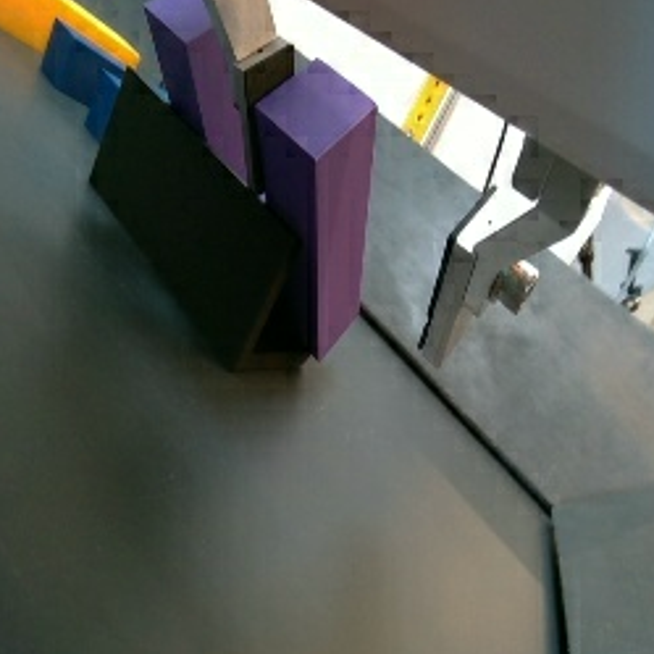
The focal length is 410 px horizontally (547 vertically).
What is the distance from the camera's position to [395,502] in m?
0.176

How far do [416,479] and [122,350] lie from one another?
14.5cm

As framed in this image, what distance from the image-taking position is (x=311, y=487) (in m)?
0.144

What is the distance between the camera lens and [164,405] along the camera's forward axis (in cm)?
12.5

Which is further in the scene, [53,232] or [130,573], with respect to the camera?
[53,232]

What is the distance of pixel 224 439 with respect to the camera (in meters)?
0.132

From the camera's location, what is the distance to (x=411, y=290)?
399mm

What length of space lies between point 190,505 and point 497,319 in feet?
1.148

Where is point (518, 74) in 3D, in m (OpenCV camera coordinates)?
(0.030, -0.030, 0.064)

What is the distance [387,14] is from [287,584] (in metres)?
0.101

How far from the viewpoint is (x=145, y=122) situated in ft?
0.622

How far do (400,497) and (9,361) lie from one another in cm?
14.8

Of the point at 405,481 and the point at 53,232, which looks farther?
the point at 405,481

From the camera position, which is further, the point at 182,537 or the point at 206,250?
the point at 206,250

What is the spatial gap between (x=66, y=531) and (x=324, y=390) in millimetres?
142

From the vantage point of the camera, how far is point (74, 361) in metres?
0.114

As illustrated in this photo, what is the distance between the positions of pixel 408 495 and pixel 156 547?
0.413 ft

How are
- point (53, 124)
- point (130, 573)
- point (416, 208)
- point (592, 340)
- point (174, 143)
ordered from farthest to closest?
point (416, 208)
point (592, 340)
point (53, 124)
point (174, 143)
point (130, 573)

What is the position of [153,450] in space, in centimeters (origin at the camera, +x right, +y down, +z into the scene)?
(-4.7, 2.5, 10.9)

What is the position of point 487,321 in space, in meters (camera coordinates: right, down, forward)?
(0.151, -0.004, 0.390)

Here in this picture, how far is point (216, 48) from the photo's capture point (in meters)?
0.164

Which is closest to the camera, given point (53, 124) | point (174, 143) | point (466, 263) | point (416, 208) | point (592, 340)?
point (466, 263)

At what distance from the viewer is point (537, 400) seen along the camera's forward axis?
35.6 cm
